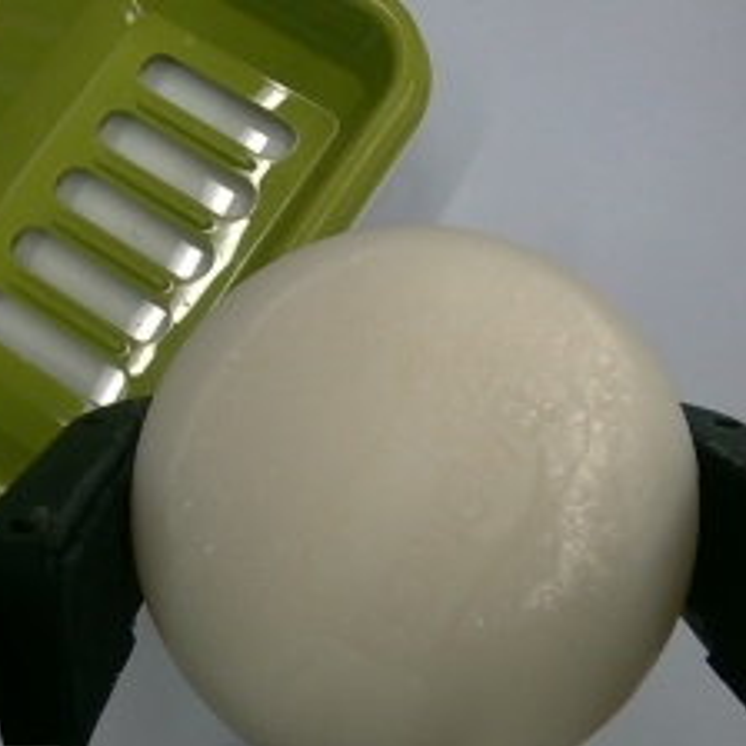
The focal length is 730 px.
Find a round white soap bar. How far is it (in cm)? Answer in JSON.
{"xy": [417, 507], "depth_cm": 7.4}
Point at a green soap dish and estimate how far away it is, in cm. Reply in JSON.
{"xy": [108, 148], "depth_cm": 17.2}
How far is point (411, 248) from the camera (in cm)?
8.2
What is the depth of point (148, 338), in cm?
16.4
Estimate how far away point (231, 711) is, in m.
0.075
